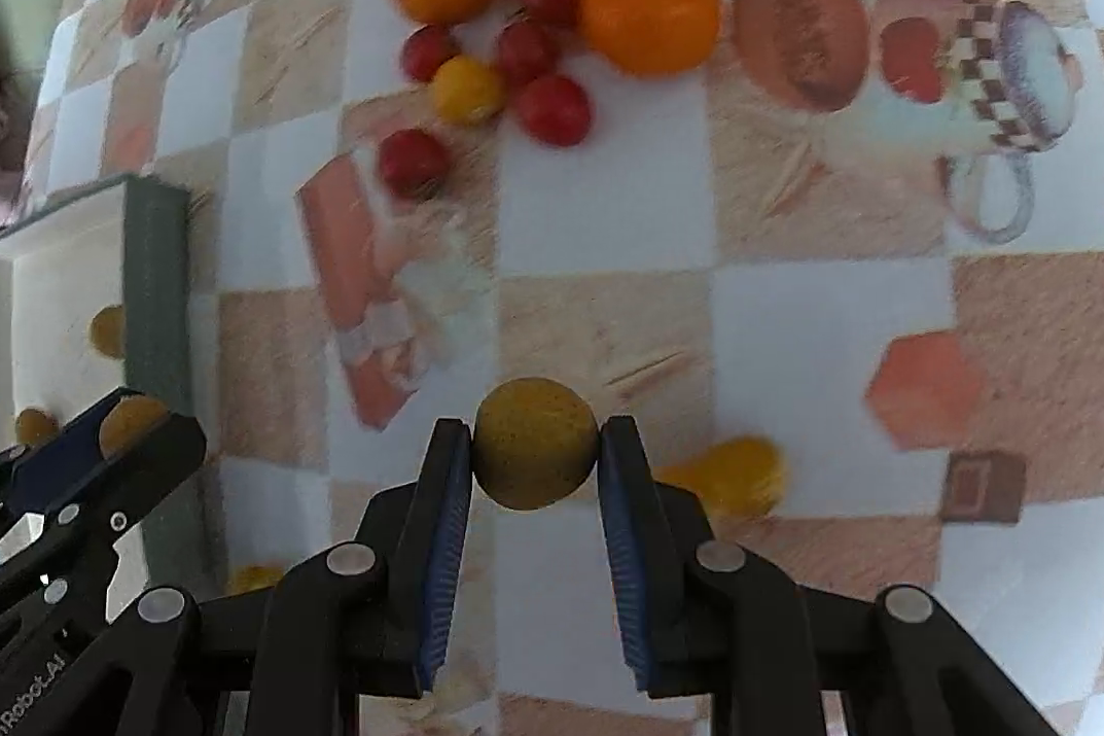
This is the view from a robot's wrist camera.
need width of the red tomato at (x=555, y=108)
Report lengths in centimetres. Number only.

2.1

Give me the depth of the brown fruit at (x=532, y=429). Report lengths in centimetres. Number only.

11.1

Please report the distance between the lens and the red tomato at (x=555, y=108). Report lengths in centimetres. Number only.

16.7

